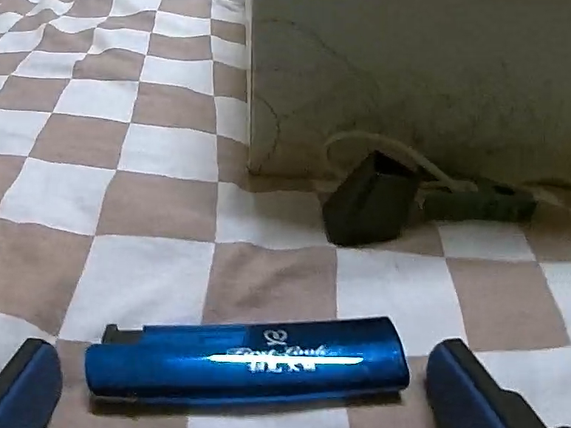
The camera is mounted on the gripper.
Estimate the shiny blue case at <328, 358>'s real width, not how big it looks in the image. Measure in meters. 0.020 meters
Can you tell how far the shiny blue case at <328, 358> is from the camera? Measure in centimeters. Around 10.5 centimeters.
